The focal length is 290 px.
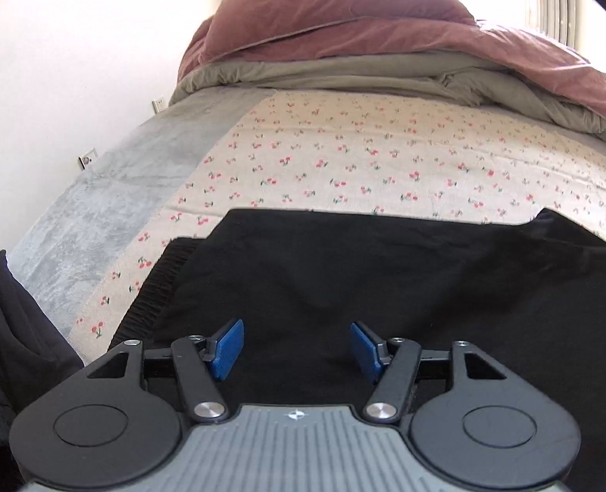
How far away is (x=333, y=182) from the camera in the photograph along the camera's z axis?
0.310 meters

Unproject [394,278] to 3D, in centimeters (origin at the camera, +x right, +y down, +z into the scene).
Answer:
(6.3, 2.2, 19.4)

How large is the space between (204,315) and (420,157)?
30.0cm

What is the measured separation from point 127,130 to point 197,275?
3.975 ft

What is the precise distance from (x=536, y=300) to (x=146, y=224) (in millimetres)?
382

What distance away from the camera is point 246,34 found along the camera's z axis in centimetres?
53.3

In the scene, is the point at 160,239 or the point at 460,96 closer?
the point at 160,239

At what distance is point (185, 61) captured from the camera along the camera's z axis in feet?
2.379

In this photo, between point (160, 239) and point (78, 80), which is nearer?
point (160, 239)

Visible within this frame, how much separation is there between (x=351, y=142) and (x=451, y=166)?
0.131 m

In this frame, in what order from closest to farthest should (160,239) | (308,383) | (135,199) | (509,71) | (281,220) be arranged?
(308,383), (281,220), (160,239), (135,199), (509,71)

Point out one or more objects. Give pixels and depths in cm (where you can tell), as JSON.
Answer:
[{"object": "elastic waistband", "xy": [156, 287]}, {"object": "olive blanket", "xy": [324, 75], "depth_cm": 53.4}, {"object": "pink duvet", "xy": [383, 34], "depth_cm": 45.4}]

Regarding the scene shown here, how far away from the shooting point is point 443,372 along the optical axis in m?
0.088

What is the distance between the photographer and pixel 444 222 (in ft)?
0.724

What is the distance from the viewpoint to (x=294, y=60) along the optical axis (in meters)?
0.547

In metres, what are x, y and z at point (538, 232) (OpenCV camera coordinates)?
(0.216, -0.016, 0.202)

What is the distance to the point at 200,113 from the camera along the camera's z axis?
503 mm

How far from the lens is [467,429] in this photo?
4.6cm
